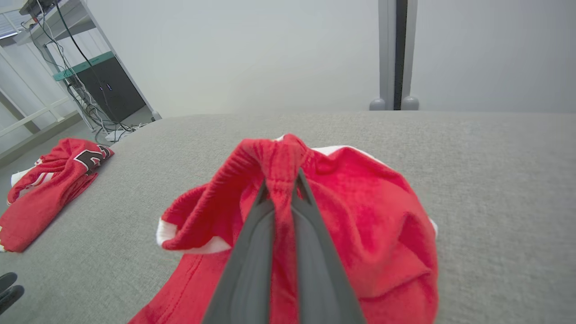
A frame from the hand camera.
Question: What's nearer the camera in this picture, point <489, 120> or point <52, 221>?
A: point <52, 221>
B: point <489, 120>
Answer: B

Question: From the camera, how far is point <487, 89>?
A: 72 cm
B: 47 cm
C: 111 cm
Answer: B

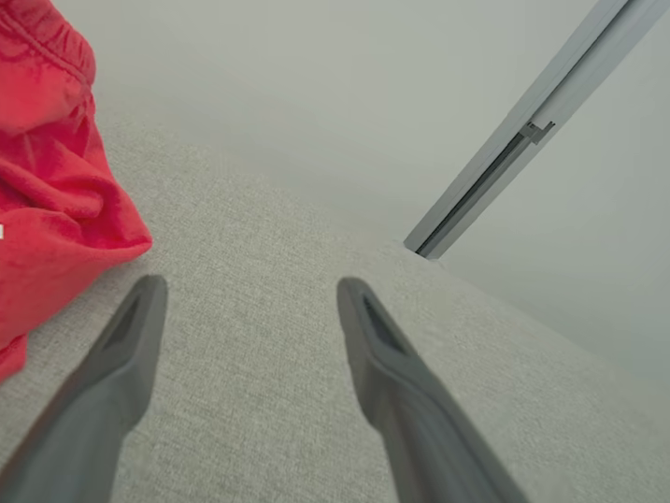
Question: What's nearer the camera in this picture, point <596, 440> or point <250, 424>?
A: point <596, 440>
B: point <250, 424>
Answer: B

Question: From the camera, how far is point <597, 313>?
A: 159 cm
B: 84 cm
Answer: B

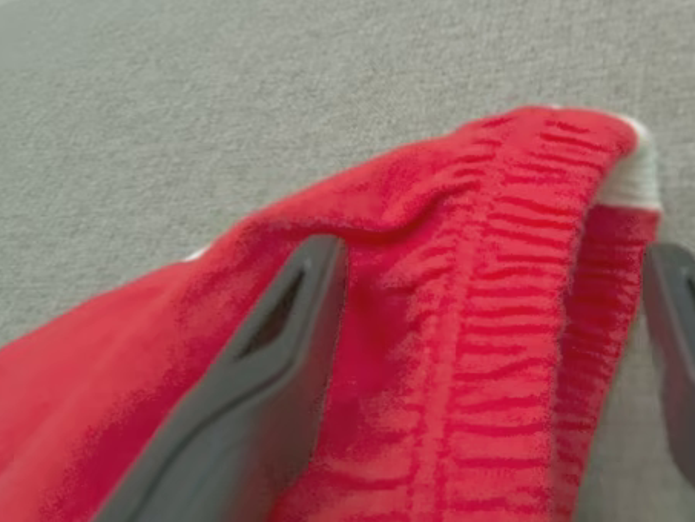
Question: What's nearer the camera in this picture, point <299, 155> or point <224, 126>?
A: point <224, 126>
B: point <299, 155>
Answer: B

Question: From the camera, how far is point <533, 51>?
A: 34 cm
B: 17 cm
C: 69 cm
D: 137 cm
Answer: B

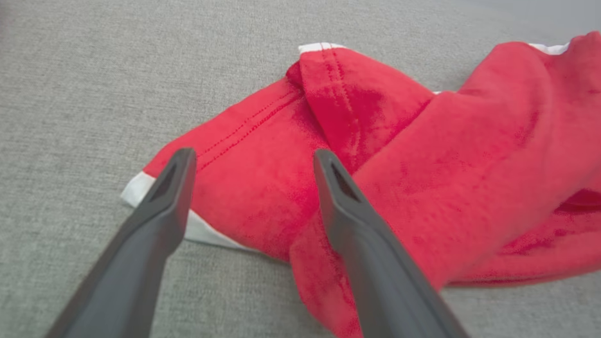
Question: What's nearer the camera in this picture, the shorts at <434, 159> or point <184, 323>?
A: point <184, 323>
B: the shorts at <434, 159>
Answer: A

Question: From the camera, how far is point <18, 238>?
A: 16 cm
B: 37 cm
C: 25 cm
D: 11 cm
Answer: D

